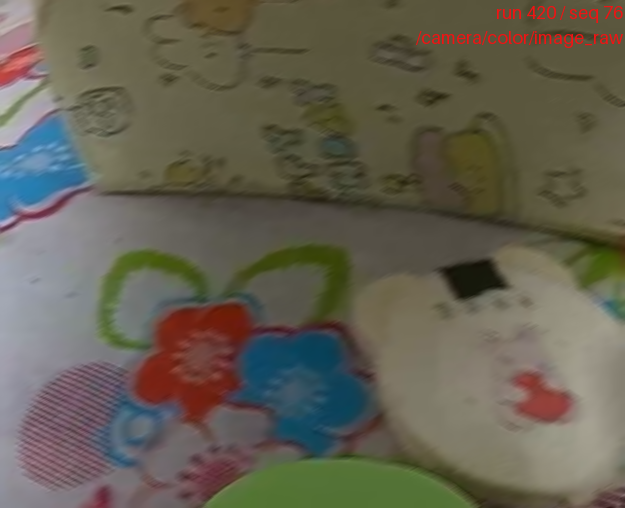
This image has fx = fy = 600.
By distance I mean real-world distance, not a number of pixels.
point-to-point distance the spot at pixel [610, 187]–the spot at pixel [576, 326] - 4.9 centimeters
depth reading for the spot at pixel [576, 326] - 15.2 centimeters
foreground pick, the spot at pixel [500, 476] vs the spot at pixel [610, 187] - the spot at pixel [500, 476]
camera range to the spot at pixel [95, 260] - 19.0 centimeters
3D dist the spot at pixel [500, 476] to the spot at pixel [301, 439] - 4.8 centimeters
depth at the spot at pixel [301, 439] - 13.8 centimeters
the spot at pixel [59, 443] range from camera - 14.0 centimeters
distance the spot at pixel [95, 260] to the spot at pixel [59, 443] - 6.8 centimeters
